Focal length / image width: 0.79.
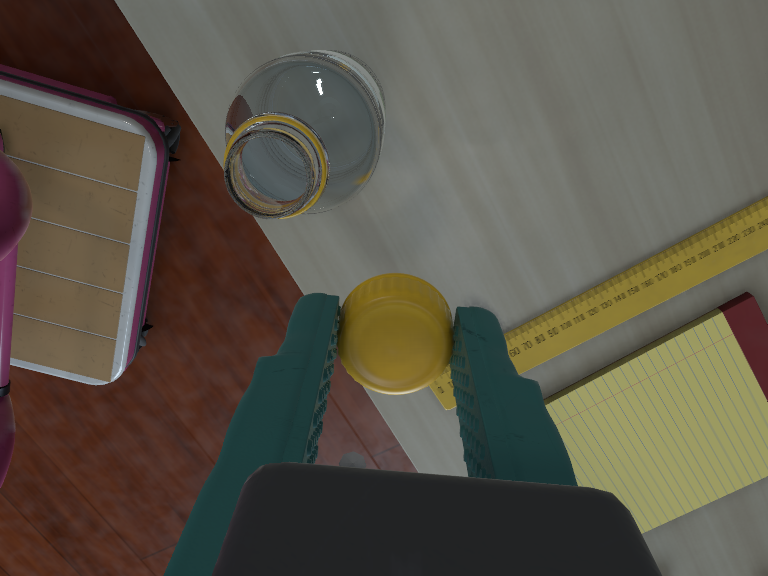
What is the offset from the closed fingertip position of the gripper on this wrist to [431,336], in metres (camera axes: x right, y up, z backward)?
(0.009, -0.001, 0.012)

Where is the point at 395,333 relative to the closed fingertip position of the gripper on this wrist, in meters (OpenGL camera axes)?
(0.000, -0.001, 0.012)

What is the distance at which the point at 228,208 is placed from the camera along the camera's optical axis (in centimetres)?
117.9

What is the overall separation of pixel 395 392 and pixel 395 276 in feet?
0.102

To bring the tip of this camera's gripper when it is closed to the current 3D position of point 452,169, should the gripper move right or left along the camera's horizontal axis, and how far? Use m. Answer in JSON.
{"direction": "right", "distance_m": 0.040}

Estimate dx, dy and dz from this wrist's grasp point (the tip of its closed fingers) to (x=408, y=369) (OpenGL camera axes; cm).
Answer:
(0.3, -1.0, 0.8)

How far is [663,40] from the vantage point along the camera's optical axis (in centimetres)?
35.6

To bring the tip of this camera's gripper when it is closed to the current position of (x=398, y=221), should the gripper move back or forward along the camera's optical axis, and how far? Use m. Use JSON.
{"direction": "forward", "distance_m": 0.231}

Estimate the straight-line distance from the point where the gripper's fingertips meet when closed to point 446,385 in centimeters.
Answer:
28.3

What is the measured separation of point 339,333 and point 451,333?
2.9 centimetres

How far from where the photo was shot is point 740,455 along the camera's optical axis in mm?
456

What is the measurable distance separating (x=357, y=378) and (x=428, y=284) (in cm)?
3.1

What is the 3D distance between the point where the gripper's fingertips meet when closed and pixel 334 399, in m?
1.197

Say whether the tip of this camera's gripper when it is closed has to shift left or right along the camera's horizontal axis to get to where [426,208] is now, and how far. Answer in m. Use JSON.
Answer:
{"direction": "right", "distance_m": 0.025}

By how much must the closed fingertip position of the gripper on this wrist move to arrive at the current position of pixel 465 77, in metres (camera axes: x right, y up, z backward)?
(0.046, 0.137, -0.197)

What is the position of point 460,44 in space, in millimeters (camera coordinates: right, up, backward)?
(45, 144, -359)

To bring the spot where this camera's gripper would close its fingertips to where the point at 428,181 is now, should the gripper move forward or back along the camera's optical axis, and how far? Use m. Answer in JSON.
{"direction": "forward", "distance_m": 0.221}

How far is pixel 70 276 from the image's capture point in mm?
1030

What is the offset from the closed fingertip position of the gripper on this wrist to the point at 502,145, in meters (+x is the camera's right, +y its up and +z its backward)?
(0.071, 0.100, -0.212)

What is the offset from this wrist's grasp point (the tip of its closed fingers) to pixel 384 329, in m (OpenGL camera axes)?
(-0.003, 0.000, 0.013)
